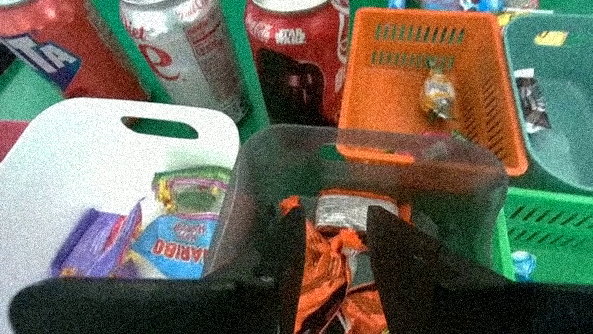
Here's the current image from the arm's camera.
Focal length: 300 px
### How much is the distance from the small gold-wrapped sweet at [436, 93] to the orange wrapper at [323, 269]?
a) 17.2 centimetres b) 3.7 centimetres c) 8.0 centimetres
a

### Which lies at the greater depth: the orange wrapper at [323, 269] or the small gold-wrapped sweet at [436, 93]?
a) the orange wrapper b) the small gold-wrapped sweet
b

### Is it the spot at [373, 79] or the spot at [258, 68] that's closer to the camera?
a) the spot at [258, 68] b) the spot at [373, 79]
a

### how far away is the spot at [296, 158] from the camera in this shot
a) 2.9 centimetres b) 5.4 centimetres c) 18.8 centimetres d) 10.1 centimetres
c

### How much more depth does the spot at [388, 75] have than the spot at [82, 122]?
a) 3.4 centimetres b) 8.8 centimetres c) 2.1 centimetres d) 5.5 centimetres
b

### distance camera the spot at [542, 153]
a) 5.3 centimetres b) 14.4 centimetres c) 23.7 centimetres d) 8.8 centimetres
c

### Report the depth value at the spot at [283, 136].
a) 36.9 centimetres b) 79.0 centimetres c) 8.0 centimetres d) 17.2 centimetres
d

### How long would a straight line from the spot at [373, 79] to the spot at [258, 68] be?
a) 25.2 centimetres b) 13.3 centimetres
b

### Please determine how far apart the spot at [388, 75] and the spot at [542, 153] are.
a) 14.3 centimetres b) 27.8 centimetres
a

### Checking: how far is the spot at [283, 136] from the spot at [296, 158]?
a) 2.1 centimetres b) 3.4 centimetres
a

